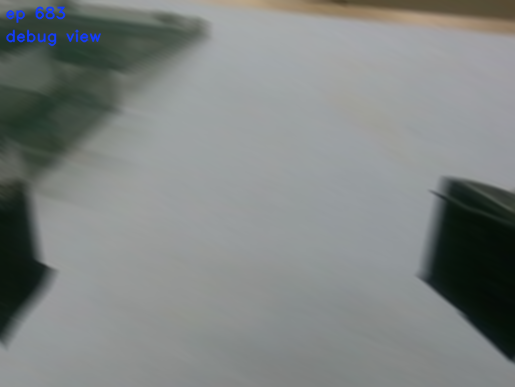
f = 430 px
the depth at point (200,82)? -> ~31.4 centimeters
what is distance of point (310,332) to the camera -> ~16.3 centimeters
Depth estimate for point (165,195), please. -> ~21.8 centimeters
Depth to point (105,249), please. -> ~18.9 centimeters
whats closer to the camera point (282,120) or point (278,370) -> point (278,370)
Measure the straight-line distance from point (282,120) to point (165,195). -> ~9.8 centimeters
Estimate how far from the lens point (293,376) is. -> ~15.0 centimeters
